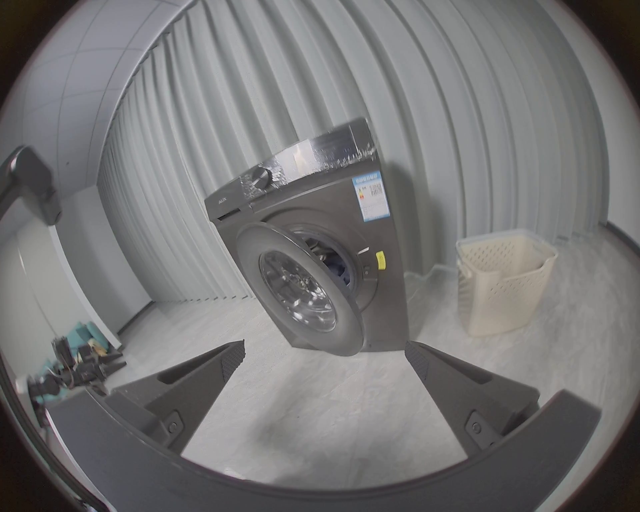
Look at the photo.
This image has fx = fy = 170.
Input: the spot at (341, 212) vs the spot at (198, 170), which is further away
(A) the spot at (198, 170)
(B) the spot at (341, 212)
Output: A
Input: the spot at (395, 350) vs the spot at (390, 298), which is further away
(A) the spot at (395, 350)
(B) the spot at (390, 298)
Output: A
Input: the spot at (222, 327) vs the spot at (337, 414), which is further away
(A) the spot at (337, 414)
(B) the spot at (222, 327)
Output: B
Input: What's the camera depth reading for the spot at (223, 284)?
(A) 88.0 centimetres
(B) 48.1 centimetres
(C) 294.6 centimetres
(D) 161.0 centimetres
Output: D
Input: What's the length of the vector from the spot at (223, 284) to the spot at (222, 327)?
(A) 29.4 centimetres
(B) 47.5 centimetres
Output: B
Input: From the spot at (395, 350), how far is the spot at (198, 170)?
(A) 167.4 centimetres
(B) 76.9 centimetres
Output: A
